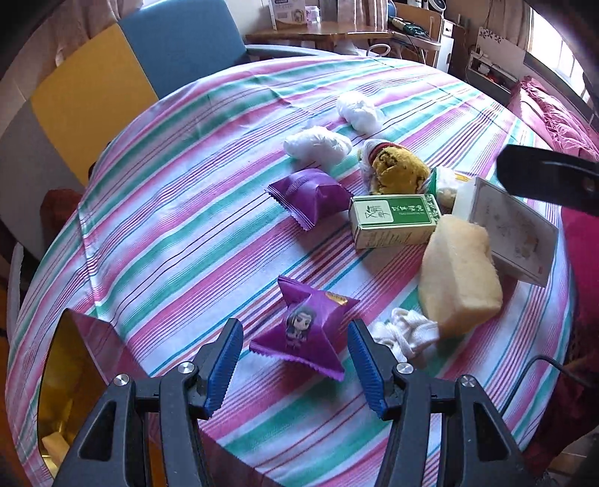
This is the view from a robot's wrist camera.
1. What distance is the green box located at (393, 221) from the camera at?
around 0.150 m
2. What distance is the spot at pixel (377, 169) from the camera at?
around 0.165 m
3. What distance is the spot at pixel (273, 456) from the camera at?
around 0.112 m
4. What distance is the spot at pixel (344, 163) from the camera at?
around 0.222 m
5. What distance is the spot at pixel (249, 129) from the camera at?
around 0.263 m
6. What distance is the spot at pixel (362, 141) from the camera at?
around 0.237 m
